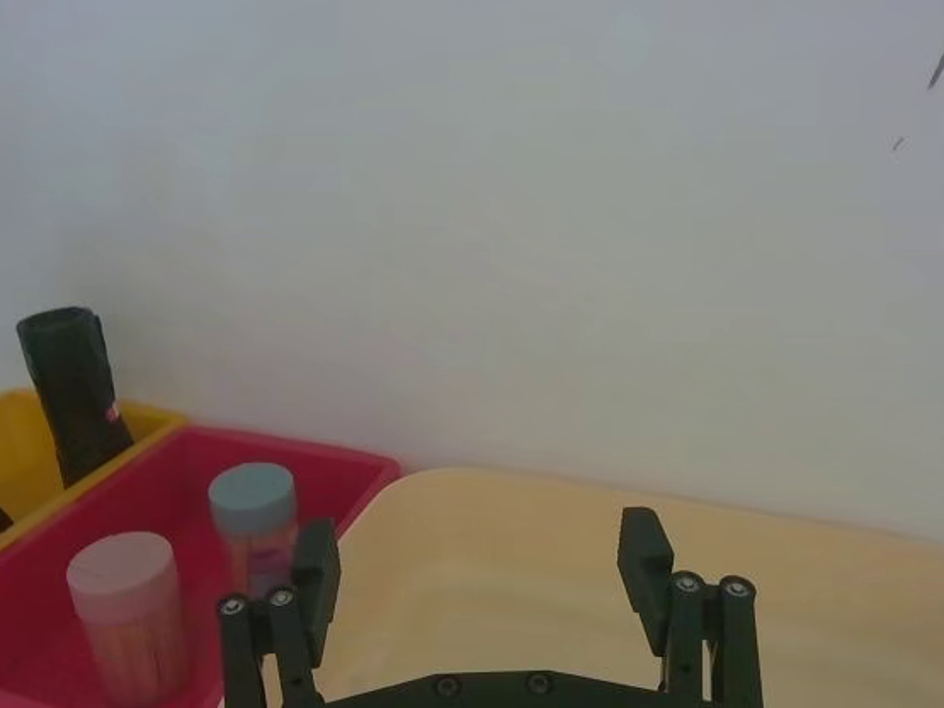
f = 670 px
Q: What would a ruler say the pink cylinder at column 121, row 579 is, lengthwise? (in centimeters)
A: The longest visible dimension of the pink cylinder at column 121, row 579 is 9.0 centimetres.
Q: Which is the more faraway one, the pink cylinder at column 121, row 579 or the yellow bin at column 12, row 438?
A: In this photo, of the pink cylinder at column 121, row 579 and the yellow bin at column 12, row 438, the more distant one is the yellow bin.
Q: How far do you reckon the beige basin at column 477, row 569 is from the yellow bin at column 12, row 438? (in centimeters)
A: The direct distance between the beige basin at column 477, row 569 and the yellow bin at column 12, row 438 works out to 40.0 centimetres.
